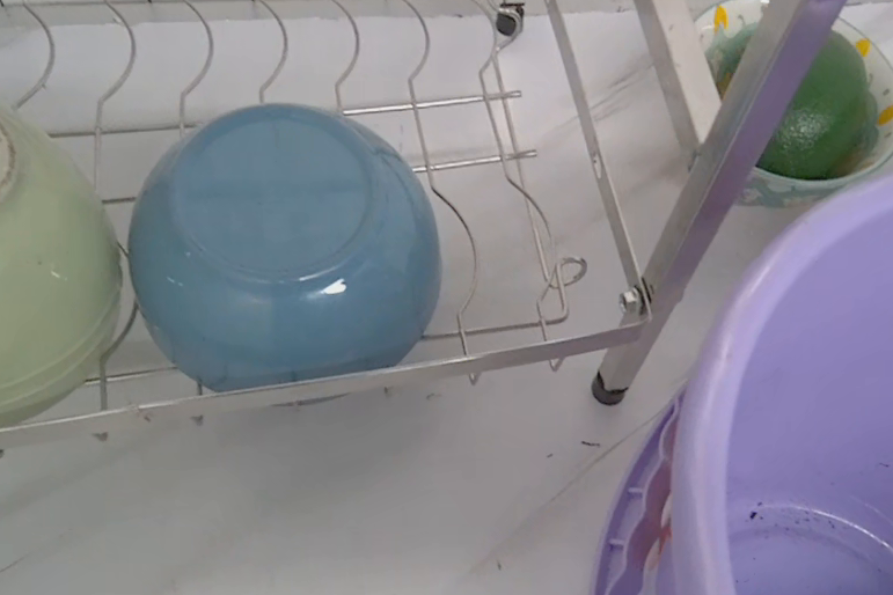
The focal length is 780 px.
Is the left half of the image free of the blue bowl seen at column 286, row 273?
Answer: No
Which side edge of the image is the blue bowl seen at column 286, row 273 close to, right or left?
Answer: Left
